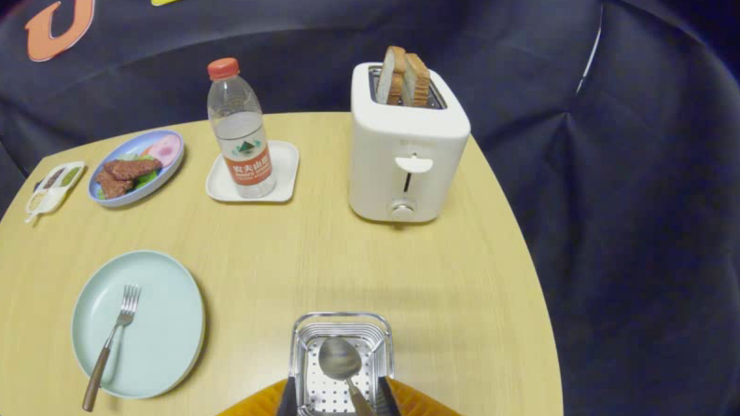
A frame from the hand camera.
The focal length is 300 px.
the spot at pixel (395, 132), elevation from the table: 16.4 cm
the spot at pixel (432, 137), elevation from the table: 16.3 cm
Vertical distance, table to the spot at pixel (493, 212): 0.0 cm
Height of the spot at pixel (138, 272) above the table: 1.9 cm
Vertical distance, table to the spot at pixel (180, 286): 1.8 cm
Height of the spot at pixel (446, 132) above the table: 16.8 cm
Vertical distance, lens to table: 32.5 cm
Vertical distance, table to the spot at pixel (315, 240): 0.0 cm
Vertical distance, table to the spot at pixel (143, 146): 3.3 cm
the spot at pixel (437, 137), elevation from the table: 16.3 cm
